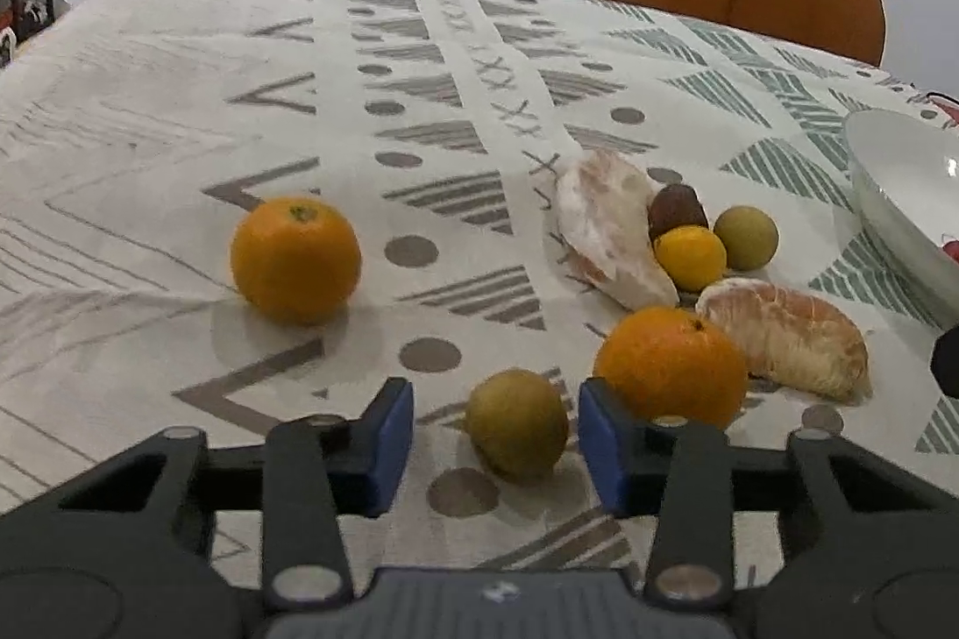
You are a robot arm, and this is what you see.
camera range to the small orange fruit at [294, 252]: 7.0 in
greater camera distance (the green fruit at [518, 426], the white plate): The white plate
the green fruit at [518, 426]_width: 1.0 in
